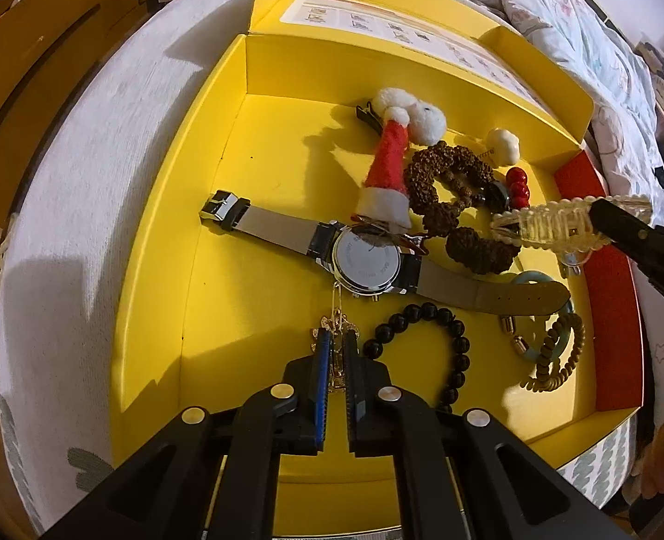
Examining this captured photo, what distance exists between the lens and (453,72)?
0.162m

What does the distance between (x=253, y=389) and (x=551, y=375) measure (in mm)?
194

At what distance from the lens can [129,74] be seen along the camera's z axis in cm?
16.5

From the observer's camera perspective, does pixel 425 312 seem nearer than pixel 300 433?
No

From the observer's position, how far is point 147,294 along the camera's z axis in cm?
8.9

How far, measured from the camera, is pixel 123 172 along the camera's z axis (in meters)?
0.135

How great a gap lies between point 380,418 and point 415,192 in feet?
0.388

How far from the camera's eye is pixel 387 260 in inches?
5.66

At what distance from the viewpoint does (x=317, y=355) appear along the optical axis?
0.099 metres

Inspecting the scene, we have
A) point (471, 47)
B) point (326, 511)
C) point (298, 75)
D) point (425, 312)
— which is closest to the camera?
point (326, 511)

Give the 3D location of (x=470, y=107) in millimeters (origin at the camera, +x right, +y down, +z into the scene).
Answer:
(112, -130, 185)

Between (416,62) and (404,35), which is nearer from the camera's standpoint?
(416,62)

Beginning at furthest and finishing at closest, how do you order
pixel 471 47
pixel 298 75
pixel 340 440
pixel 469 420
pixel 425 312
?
pixel 471 47, pixel 298 75, pixel 425 312, pixel 340 440, pixel 469 420

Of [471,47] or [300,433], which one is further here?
[471,47]

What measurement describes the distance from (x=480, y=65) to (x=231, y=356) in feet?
1.032

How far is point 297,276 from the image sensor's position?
0.144 meters

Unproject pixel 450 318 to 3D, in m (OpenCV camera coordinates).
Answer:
(0.063, 0.026, 0.143)

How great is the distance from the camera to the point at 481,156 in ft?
0.657

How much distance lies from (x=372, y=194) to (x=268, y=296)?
71 millimetres

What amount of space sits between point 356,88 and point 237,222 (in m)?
0.134

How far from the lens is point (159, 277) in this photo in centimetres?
9.9

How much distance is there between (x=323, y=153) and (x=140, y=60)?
0.716ft

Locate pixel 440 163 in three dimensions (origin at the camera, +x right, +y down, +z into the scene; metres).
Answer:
(0.072, -0.071, 0.172)
